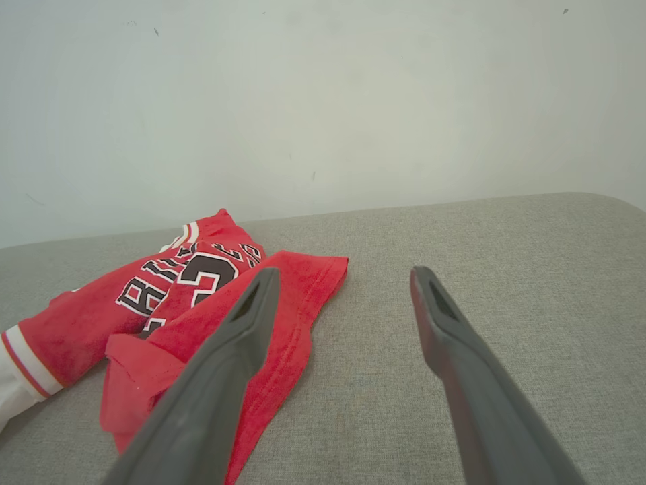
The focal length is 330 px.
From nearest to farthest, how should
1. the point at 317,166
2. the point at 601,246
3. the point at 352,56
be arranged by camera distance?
the point at 601,246 < the point at 352,56 < the point at 317,166

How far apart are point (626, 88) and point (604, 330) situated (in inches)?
16.60

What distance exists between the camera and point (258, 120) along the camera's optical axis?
52.8 cm

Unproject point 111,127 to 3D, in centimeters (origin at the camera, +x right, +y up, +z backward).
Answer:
(-34.7, 18.9, -56.6)

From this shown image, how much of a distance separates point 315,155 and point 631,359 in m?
0.469

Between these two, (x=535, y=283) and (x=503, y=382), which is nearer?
(x=503, y=382)

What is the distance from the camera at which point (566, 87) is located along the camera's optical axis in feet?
1.434

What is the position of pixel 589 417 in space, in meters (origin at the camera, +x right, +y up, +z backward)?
(0.158, -0.104, -0.179)

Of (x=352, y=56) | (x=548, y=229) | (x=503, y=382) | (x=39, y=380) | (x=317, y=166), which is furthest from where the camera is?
(x=317, y=166)

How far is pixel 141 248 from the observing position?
0.446 metres

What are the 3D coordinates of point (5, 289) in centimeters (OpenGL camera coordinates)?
(-38.1, -5.7, -41.6)

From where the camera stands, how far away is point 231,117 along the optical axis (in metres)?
0.531

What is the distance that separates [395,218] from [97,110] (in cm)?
50.7

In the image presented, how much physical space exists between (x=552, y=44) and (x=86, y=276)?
2.168 feet

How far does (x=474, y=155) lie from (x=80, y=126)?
65.1 centimetres

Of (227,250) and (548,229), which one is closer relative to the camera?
(227,250)

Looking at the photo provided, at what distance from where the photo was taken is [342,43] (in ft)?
1.480

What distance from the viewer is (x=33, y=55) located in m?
0.514

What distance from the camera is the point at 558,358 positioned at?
211 millimetres

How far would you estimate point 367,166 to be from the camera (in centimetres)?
54.7

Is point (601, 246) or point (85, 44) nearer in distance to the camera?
point (601, 246)

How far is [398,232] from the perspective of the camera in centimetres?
37.0
